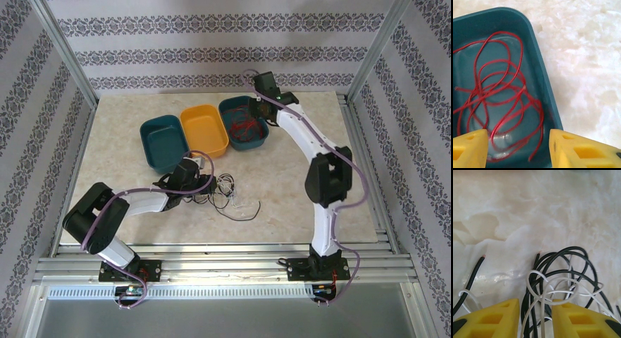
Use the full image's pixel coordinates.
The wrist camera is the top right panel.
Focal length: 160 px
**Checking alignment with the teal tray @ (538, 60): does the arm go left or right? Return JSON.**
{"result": "right"}

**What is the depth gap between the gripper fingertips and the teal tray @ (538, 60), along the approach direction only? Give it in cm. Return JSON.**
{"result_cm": 14.2}

